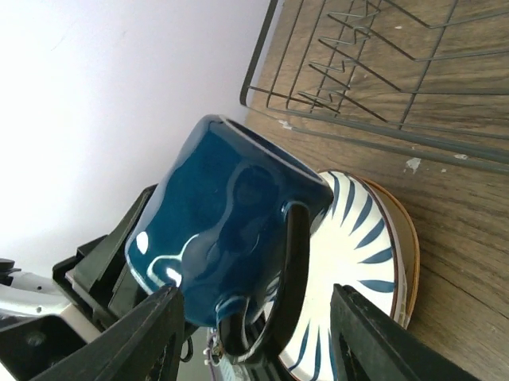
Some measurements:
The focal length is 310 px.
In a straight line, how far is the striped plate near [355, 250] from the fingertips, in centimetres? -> That's about 19.7 cm.
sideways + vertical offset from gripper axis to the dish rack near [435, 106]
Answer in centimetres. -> You'd move 16.0 cm right and 2.3 cm up.
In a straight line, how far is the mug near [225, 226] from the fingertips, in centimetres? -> That's about 4.4 cm.
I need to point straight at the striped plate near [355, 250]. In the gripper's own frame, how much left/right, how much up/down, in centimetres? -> It's 8.6 cm right and 9.0 cm down.
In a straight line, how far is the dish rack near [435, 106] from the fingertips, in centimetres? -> That's about 26.7 cm.
